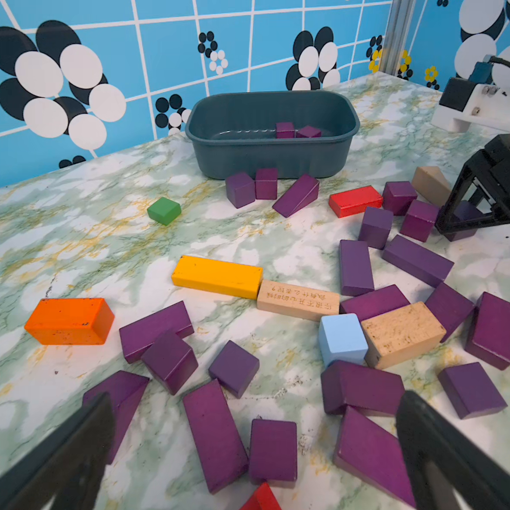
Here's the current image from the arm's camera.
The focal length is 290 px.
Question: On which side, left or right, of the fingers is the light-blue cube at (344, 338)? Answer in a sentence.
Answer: The light-blue cube at (344, 338) is positioned to the gripper's right.

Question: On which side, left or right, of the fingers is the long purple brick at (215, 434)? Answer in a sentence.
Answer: The long purple brick at (215, 434) is positioned to the gripper's left.

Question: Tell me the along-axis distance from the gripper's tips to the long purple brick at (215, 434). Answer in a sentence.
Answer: Along the gripper's pointing direction, the long purple brick at (215, 434) lies ahead of the fingertips by 6.0 centimeters.

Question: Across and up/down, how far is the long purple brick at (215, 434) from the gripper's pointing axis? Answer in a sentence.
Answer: To center the long purple brick at (215, 434) on the tool axis, the gripper moves 2.3 centimeters to the left and 11.4 centimeters down.

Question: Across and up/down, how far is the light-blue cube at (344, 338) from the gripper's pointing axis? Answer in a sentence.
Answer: To line the gripper up with the light-blue cube at (344, 338) in its own frame, it should move 7.5 centimeters to the right and 7.8 centimeters down.

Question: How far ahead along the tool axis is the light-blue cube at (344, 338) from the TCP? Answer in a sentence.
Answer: Along the tool axis, the light-blue cube at (344, 338) sits beyond the tool tip by 10.8 centimeters.

